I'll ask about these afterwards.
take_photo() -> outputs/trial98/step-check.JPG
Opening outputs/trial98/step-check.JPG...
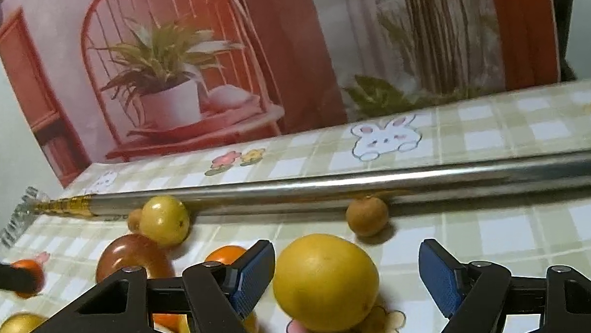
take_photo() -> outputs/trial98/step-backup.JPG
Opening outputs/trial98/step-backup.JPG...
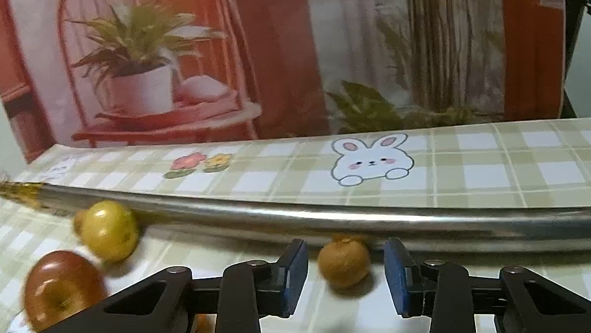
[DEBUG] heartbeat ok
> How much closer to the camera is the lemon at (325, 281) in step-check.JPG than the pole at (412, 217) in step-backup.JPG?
0.035 metres
